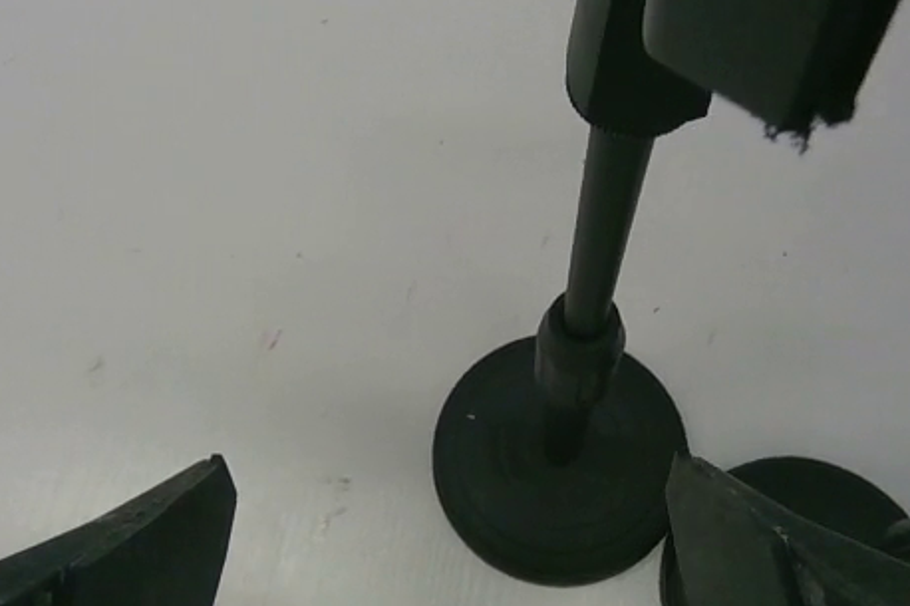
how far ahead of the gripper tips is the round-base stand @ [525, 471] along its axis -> ~9.9 cm
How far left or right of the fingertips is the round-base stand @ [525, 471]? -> 2.6 cm to the right
